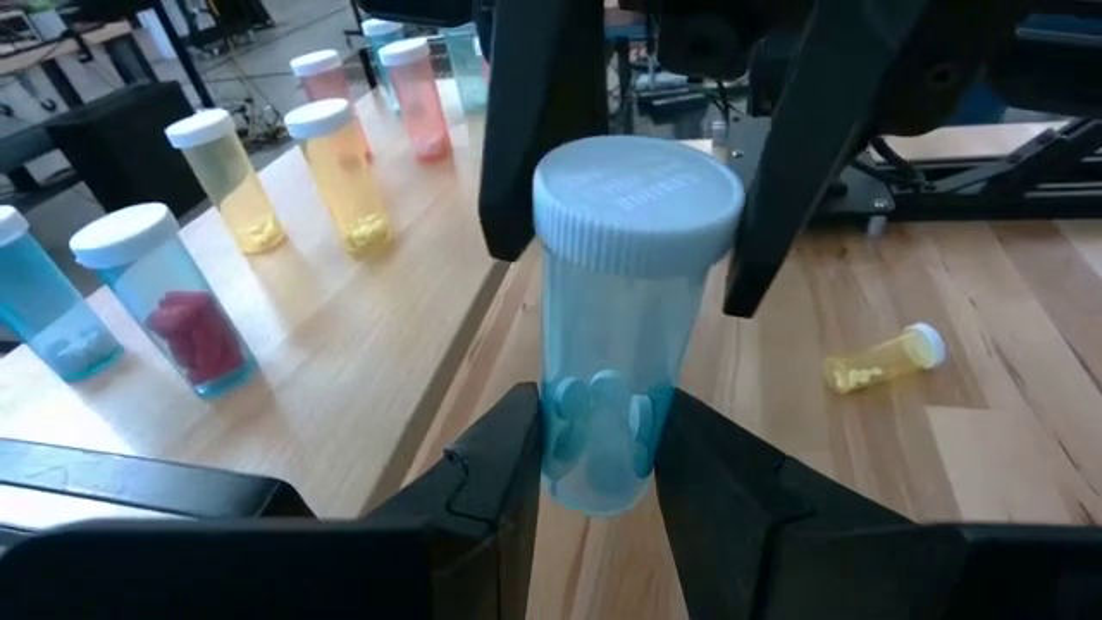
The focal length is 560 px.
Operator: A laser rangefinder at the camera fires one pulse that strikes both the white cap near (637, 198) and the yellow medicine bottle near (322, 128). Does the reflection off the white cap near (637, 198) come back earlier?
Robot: Yes
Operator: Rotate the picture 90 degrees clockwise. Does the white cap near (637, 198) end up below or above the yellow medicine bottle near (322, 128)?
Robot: Below
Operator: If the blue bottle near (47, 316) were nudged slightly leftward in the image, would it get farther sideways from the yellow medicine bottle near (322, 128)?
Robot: Yes
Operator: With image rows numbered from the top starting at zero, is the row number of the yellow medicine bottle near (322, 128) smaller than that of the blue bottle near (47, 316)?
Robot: Yes
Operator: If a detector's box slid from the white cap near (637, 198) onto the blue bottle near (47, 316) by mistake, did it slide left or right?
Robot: Left
